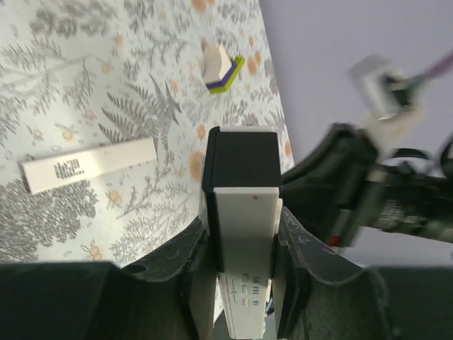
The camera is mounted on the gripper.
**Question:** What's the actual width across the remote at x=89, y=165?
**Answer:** 2.8 centimetres

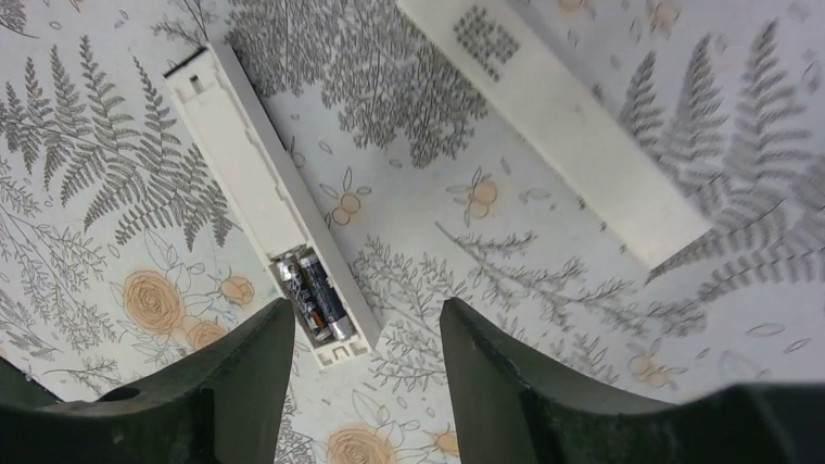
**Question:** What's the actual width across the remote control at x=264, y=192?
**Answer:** 3.4 centimetres

